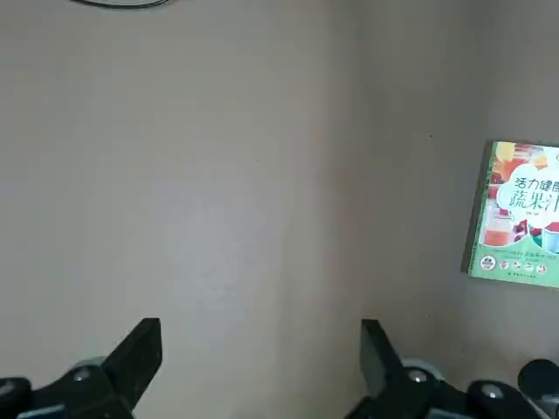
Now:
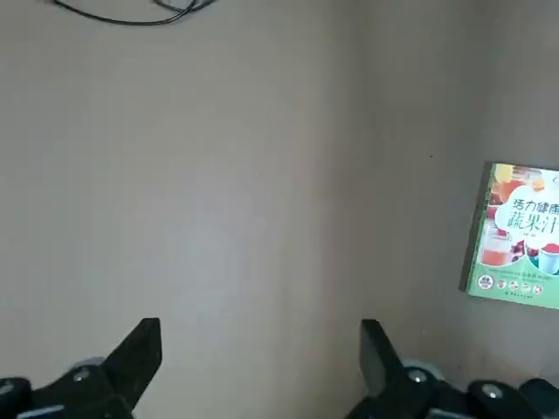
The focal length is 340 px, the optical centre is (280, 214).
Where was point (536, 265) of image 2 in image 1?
[539, 244]
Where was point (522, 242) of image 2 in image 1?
[525, 221]
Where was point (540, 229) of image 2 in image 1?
[543, 207]
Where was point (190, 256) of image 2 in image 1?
[188, 243]
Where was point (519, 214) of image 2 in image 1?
[521, 193]
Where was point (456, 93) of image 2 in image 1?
[455, 70]
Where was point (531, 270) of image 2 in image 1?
[534, 249]
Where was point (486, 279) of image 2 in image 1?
[489, 260]
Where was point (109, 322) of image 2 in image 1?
[109, 311]
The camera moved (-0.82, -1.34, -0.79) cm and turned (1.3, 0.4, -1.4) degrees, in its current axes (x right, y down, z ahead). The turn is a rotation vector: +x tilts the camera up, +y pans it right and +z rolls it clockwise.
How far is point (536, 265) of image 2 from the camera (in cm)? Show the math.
Same point in image 1: (539, 244)
Lens distortion: small
Corrected for the turn = (539, 244) rotated by (-1.3, -0.4, 1.4) degrees = (535, 258)
Parallax in y = 258 - 265 = -7 px, too small to triangulate
Depth by eye ≈ 60.0 cm
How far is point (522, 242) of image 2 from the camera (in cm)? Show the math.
Same point in image 1: (525, 221)
Lens distortion: small
Corrected for the turn = (525, 221) rotated by (-1.3, -0.4, 1.4) degrees = (521, 235)
Parallax in y = 235 - 242 = -7 px, too small to triangulate
Depth by eye ≈ 59.7 cm
